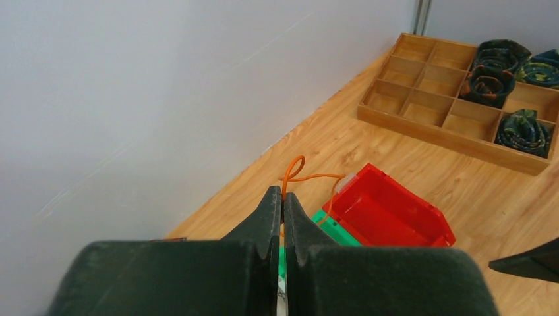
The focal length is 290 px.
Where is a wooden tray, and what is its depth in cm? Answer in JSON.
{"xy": [412, 105], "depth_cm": 63.4}
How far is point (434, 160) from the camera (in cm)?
56.2
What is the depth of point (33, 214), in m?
0.380
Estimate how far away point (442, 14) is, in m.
0.699
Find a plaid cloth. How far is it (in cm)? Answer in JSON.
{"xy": [523, 134], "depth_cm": 49.4}
